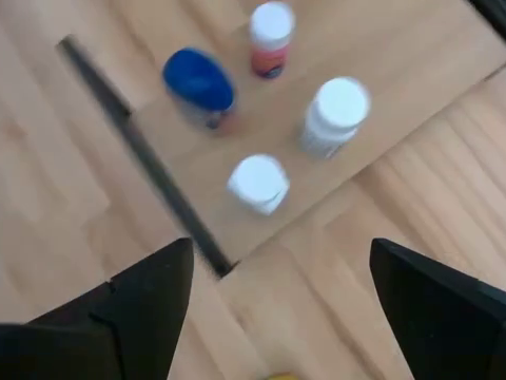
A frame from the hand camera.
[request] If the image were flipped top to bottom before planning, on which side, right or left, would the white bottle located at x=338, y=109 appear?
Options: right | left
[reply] right
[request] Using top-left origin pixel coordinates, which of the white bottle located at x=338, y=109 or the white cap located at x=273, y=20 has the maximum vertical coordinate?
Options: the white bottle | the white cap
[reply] the white bottle
